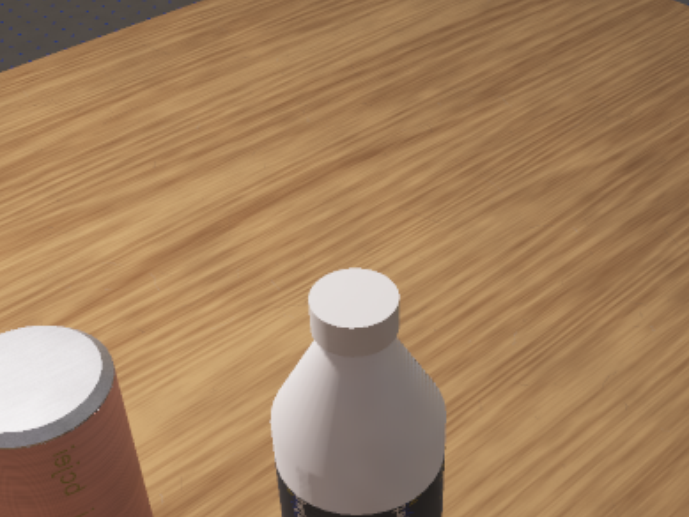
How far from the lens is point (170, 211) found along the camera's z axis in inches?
27.24

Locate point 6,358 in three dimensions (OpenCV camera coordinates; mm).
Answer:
(-133, 40, 410)

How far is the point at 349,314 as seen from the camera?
330 mm

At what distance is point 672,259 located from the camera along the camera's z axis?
0.63 m

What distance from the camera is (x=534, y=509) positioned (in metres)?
0.49

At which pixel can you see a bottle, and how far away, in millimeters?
(360, 480), 346 millimeters

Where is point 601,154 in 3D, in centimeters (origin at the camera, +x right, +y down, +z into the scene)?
(18.5, -7.5, 72.9)

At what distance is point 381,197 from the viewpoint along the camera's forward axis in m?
0.70

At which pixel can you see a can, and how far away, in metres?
[54,468], 0.390 metres

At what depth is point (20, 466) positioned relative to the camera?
1.265ft

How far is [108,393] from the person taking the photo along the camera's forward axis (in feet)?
1.31

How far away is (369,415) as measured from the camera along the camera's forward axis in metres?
0.34
